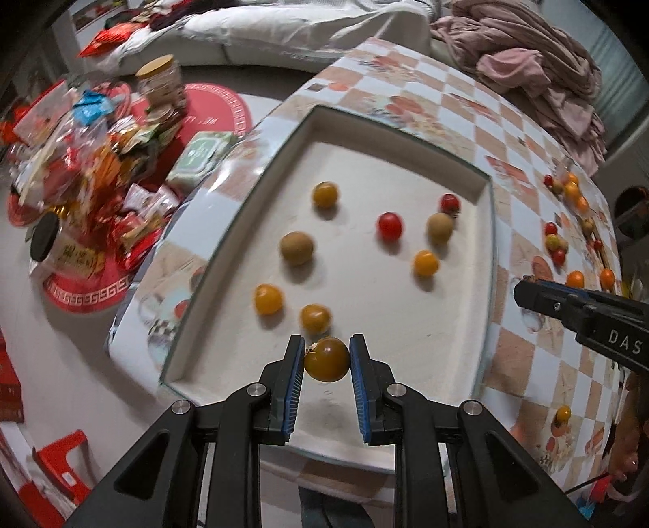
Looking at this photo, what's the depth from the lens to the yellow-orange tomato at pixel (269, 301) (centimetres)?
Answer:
16.7 centimetres
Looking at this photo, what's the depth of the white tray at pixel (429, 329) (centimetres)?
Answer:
19.1 centimetres
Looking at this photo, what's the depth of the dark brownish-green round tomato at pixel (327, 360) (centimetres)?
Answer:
11.0 centimetres
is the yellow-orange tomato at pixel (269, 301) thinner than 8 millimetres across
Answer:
nope
